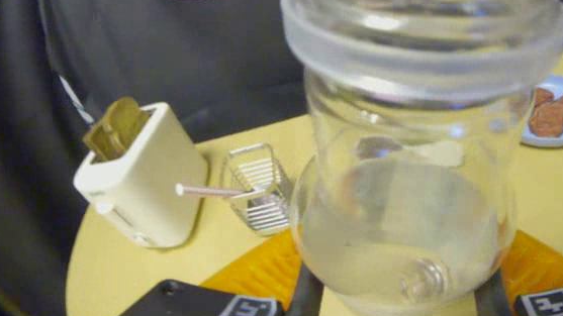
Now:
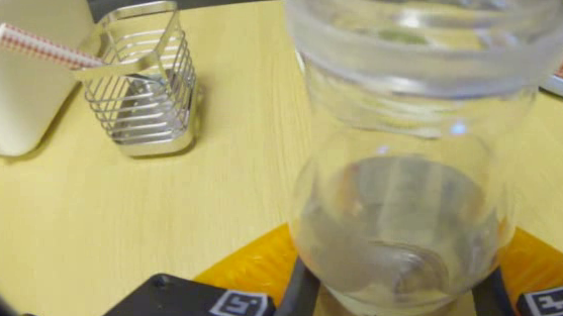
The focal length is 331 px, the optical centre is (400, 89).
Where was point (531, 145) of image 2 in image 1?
[517, 190]
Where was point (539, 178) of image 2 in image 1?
[522, 212]
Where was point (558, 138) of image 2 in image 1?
[540, 180]
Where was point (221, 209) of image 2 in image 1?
hidden
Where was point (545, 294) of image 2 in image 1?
on the gripper
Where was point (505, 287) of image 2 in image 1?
on the gripper
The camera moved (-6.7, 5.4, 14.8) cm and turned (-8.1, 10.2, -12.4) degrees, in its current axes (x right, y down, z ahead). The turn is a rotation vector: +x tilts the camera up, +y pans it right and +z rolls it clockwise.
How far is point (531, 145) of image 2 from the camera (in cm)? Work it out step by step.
Same point in image 1: (517, 190)
Lens distortion: too large to triangulate
Depth by eye ~ 27.4 cm
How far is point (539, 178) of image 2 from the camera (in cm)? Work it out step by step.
Same point in image 1: (522, 212)
Lens distortion: too large to triangulate
Depth by eye ~ 24.5 cm
